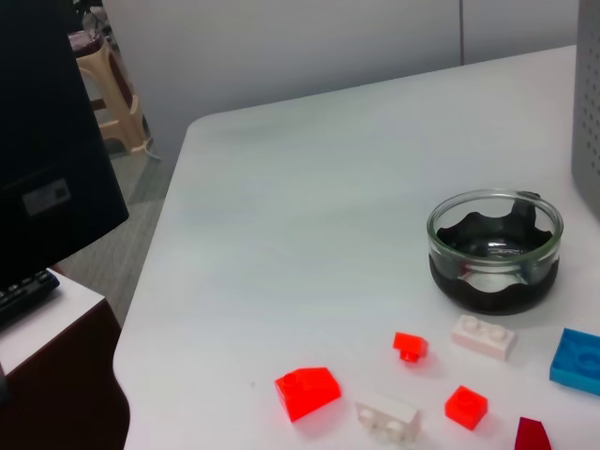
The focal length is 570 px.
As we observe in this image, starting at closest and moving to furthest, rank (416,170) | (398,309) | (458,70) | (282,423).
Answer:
(282,423)
(398,309)
(416,170)
(458,70)

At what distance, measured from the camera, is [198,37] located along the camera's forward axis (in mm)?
644

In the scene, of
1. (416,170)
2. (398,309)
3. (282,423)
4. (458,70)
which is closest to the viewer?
(282,423)

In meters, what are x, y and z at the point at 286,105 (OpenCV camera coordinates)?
(-0.022, -0.141, 0.654)

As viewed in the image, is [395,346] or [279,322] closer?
[395,346]

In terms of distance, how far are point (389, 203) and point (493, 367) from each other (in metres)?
0.176

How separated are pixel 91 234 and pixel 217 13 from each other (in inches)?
12.02

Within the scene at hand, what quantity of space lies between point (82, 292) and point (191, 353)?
0.475 meters

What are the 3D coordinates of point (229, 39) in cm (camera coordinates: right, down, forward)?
(-8.6, -21.2, 64.5)

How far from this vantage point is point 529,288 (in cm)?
32.1

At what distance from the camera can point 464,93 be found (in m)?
0.587

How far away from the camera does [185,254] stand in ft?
1.481

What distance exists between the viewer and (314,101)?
2.120ft

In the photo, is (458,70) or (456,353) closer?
(456,353)

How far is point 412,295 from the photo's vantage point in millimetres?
367

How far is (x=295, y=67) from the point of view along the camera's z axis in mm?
664

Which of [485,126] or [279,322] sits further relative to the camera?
[485,126]

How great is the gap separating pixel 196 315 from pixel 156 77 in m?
0.380

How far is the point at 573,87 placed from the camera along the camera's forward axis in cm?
55.0

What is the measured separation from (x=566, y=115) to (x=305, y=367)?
1.121 ft

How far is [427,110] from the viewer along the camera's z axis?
57.3 cm

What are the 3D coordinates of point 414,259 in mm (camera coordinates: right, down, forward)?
(76, 22, 395)

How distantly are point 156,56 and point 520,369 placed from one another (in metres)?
0.528
